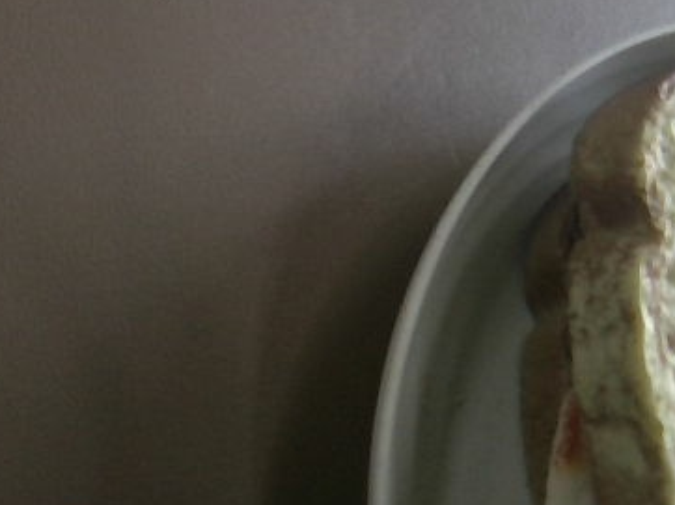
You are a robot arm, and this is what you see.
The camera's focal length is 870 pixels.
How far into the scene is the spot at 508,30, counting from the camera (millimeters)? about 205 mm
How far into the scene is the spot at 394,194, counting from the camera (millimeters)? about 184 mm
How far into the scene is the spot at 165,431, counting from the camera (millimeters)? about 156 mm
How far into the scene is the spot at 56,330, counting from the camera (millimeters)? about 150 mm
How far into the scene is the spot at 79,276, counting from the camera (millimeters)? about 152 mm
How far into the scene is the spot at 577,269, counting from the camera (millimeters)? about 153 mm
